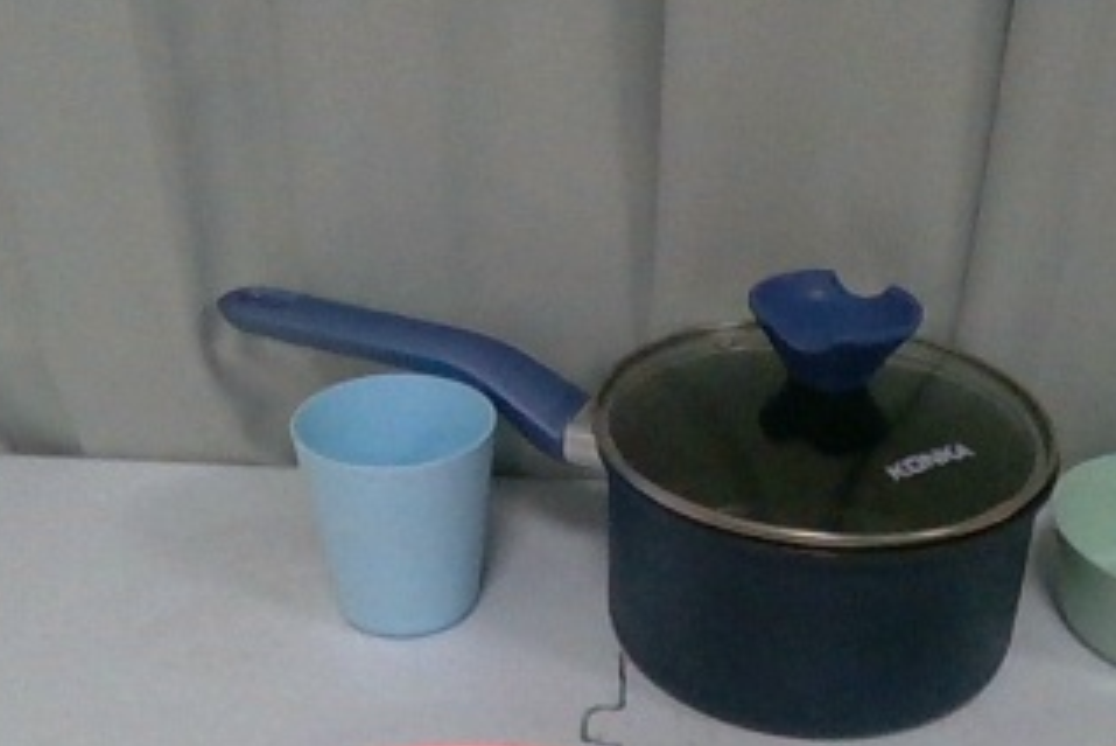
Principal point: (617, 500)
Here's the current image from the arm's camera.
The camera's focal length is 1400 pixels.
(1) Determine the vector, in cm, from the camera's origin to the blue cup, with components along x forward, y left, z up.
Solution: 50.0, 7.3, 1.1
